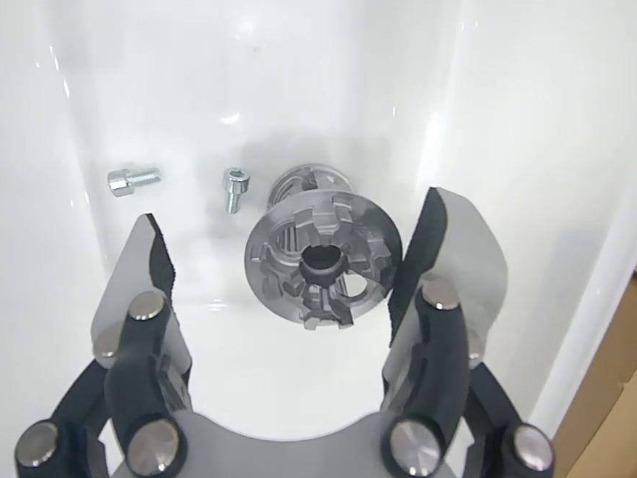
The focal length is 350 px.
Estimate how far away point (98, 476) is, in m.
0.069
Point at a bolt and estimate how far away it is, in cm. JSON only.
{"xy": [235, 178], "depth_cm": 16.9}
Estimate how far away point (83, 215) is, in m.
0.180
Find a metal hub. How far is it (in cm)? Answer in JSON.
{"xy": [322, 258], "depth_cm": 11.1}
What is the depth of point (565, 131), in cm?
17.0
